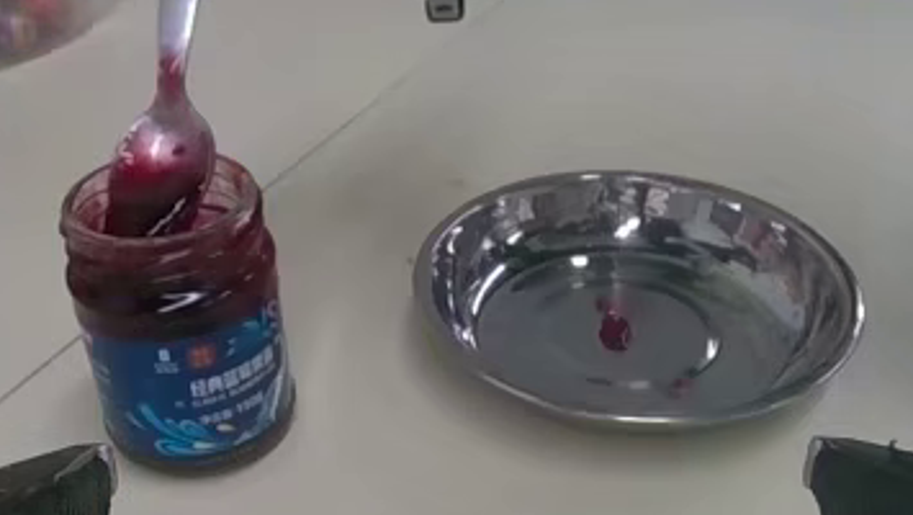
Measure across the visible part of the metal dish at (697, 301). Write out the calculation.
Actual span ~ 13.8 cm
Opposite edges: (417, 301), (860, 301)
Apparent span = 860 - 417 = 443 px
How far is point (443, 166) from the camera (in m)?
0.449
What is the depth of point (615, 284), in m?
0.361
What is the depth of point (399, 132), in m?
0.478
